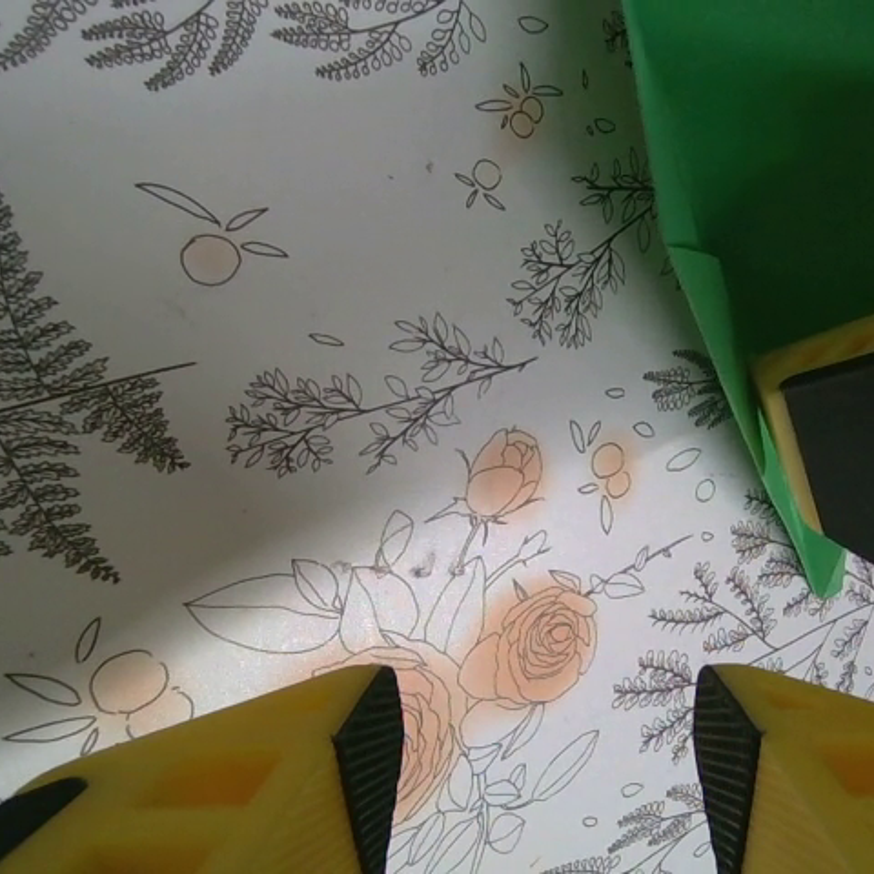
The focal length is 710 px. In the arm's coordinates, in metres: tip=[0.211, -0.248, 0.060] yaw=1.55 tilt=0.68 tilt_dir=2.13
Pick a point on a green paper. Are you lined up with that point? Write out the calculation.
Green paper: at (782, 164)
Spot straight below the gripper: (403, 601)
Gap right in the picture ≈ 0.071 m
Gap up in the picture ≈ 0.083 m
Picture right, in the arm's axes = (cos(yaw), sin(yaw)) = (cos(1.55), sin(1.55)) = (0.021, 1.000)
Picture up, in the arm's axes = (-sin(yaw), cos(yaw)) = (-1.000, 0.021)
Move = gap right * picture right + gap up * picture up = 0.071 * (0.021, 1.000) + 0.083 * (-1.000, 0.021) = (-0.082, 0.073) m
Target = tip + move = (0.211, -0.248) + (-0.082, 0.073) = (0.129, -0.175) m
Distance to move = sqrt((-0.082)^2 + 0.073^2) = 0.110 m
Lined up (within 0.02 m)? 0.110 >= 0.02, so no
